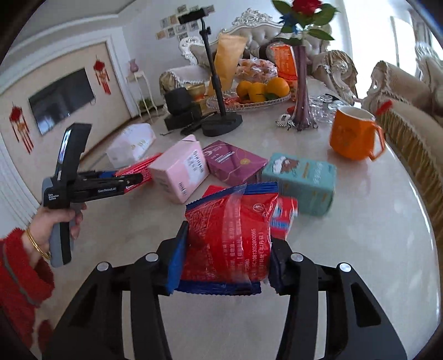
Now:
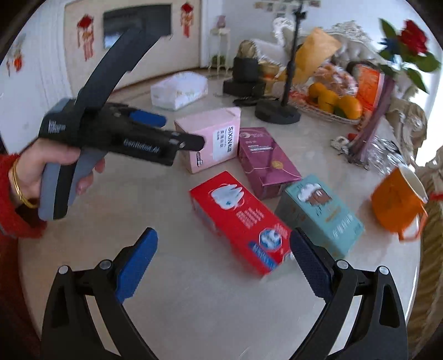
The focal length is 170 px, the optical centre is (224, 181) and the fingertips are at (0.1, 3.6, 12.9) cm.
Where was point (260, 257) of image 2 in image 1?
[273, 225]
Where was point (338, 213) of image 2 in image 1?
[309, 167]
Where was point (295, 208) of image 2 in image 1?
[276, 182]
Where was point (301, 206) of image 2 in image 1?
[280, 177]
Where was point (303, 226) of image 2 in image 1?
[289, 191]
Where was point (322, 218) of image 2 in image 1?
[299, 176]
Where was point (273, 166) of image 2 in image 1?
[242, 164]
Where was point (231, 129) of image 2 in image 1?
[195, 153]
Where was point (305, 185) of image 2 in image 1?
[274, 162]
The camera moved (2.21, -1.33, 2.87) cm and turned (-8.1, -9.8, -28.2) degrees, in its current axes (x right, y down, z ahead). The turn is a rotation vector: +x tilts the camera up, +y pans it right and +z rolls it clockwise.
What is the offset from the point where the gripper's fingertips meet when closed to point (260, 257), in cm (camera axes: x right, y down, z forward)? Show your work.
Match in image 1: (273, 225)
Lens distortion: too large to triangulate
Estimated depth ≈ 11.2 cm
Right of the camera ≈ 2.6 cm
Down from the camera ≈ 5.4 cm
From the fingertips = (right, down, depth) - fingertips = (2.6, 5.4, 11.2) - (0.1, 3.6, 12.9) = (2.5, 1.8, -1.7) cm
Between the fingers? maybe
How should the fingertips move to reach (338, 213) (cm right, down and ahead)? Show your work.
Match in image 1: (309, 167)
Lens distortion: too large to triangulate
Estimated depth ≈ 12.8 cm
Right of the camera ≈ 10.4 cm
Down from the camera ≈ 2.9 cm
From the fingertips = (right, down, depth) - fingertips = (10.4, 2.9, 12.8) - (0.1, 3.6, 12.9) = (10.3, -0.7, -0.1) cm
Between the fingers? no
